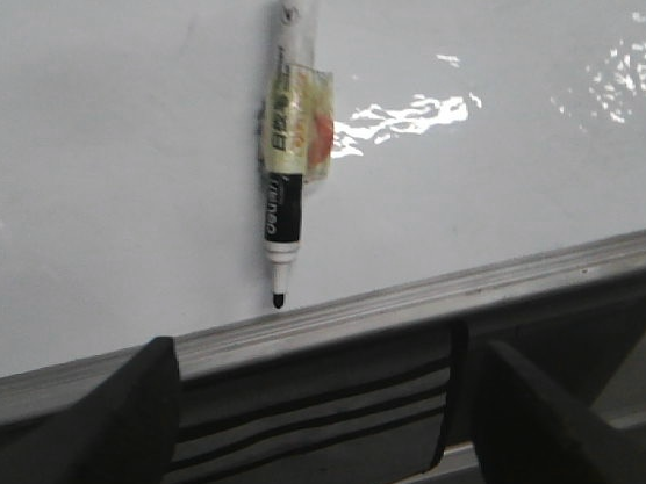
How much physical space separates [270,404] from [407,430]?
0.474 feet

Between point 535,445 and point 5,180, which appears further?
point 5,180

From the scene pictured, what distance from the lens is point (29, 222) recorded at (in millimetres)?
233

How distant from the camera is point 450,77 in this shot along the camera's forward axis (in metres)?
0.24

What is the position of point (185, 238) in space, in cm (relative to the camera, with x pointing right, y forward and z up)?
(-5.8, 24.2, 0.2)

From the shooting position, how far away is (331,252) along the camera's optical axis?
253 millimetres

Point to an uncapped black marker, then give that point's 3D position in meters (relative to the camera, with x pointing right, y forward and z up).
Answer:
(288,136), at (-0.013, 0.215, 0.040)

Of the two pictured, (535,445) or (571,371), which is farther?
(571,371)

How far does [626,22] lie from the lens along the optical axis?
248 mm

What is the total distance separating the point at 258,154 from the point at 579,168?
14.5 cm

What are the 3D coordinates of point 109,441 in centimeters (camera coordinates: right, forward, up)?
(-3.0, 8.2, -2.8)

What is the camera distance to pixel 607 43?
0.816 feet

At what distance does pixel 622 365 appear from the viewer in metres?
0.49

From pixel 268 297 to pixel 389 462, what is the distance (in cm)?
34.3

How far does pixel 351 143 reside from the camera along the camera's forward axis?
24.3 cm

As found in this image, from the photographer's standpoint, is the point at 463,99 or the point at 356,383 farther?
the point at 356,383

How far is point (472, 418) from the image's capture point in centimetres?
11.9

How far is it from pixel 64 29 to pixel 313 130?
4.05 inches

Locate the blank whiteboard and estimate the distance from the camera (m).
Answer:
[106, 136], 0.230 m
